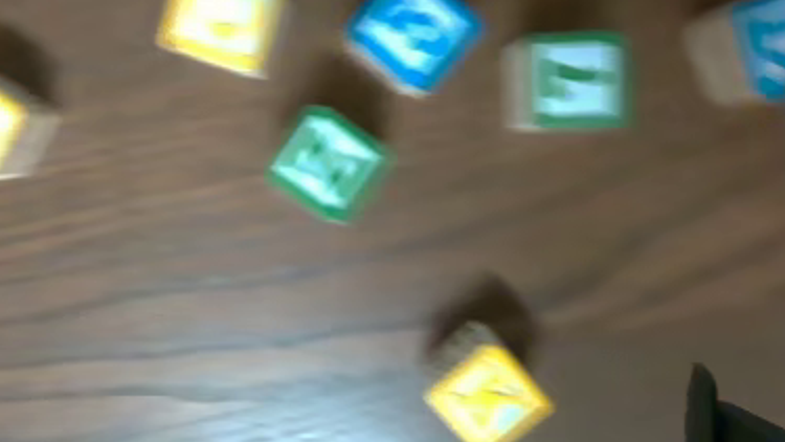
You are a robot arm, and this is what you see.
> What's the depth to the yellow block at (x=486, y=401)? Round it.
9 inches
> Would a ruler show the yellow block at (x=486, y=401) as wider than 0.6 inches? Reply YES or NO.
YES
